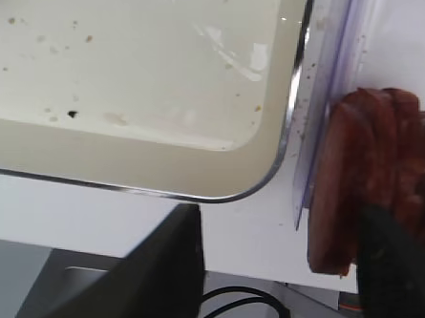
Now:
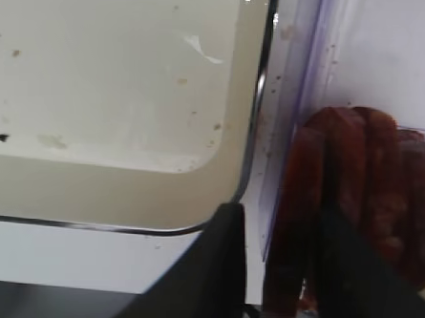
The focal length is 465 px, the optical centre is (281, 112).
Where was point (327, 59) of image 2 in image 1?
[357, 48]
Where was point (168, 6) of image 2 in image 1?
out of view
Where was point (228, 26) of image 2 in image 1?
[270, 16]
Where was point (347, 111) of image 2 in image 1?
[375, 90]
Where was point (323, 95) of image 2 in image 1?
[353, 81]
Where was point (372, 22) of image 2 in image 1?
[400, 14]
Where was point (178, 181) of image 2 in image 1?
[221, 158]
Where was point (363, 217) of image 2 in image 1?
[387, 176]
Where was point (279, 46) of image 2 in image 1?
[315, 36]
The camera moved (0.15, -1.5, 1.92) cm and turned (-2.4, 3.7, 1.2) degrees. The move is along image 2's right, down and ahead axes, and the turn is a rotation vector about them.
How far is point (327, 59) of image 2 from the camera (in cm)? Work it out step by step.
In image 1: (357, 48)
Lens distortion: small
With the camera's turn undone = (357, 48) rotated by (2.4, -3.7, -1.2) degrees = (325, 27)
Shift in y = 27 − 59 = -32 px
Pixels from centre = 27 − 112 = -85 px
Depth = (focal length × move down − pixels from centre × move ahead) ÷ shift = (465 × (-1.5) − (-85) × 1.92) ÷ (-32) = (-697.5 − (-163.2)) ÷ (-32) = -534.3 ÷ (-32) = 16.7 cm
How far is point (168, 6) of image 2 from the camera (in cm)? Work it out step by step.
In image 1: out of view, so can't triangulate
Estimated depth ≈ 15.5 cm
